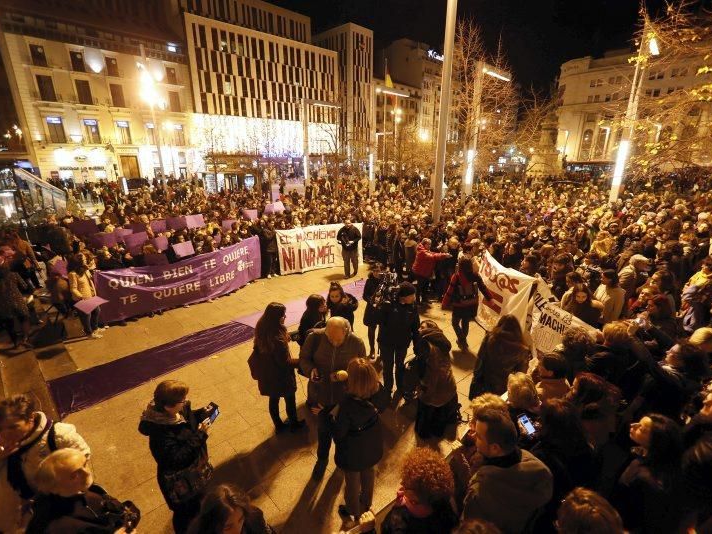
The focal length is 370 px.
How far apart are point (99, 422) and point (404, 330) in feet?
13.9

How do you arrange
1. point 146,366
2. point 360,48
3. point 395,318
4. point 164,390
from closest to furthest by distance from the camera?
point 164,390 < point 395,318 < point 146,366 < point 360,48

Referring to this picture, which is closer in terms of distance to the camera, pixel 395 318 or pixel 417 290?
pixel 395 318

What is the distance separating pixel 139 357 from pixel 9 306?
8.18 feet

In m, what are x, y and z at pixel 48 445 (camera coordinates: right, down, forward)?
(-2.13, 1.24, 2.57)

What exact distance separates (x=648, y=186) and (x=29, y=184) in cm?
3579

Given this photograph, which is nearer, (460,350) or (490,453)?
(490,453)

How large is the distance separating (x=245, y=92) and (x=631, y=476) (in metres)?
63.3

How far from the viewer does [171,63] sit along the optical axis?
47.1 m

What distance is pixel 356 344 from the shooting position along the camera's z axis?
3928 millimetres

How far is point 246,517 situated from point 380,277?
437 centimetres

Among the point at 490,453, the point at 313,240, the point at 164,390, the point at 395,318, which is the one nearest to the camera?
the point at 490,453

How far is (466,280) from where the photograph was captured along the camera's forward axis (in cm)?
630

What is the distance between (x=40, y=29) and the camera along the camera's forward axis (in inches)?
1446

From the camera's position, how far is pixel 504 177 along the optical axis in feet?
143

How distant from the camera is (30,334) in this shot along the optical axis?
7281 mm

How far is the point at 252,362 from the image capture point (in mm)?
4300

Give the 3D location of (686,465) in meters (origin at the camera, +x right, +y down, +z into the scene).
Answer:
(2.15, 1.29, 2.39)

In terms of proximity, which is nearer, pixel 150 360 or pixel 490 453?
pixel 490 453

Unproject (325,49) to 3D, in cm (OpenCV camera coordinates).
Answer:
(-544, -3914, 6661)

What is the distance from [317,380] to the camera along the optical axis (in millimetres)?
3848

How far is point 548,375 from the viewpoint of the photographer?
3298 millimetres

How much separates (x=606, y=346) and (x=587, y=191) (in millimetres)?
25268
